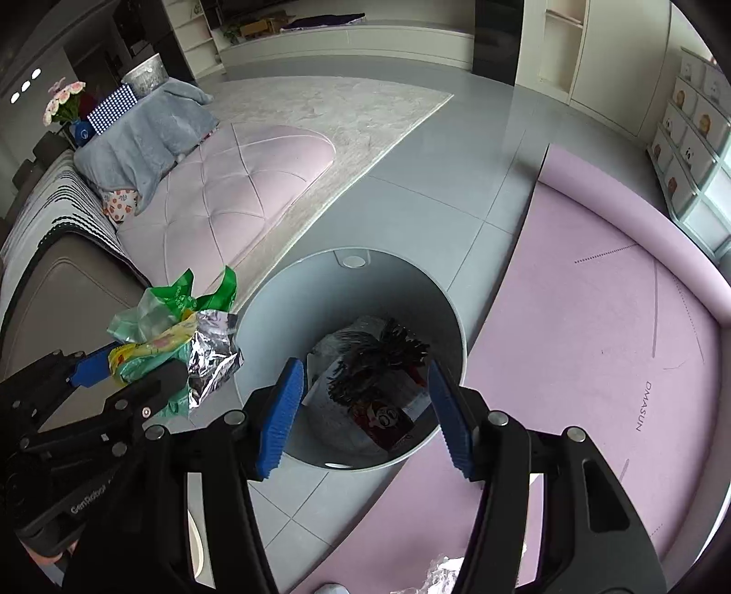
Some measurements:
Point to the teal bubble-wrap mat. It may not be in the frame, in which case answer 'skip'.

skip

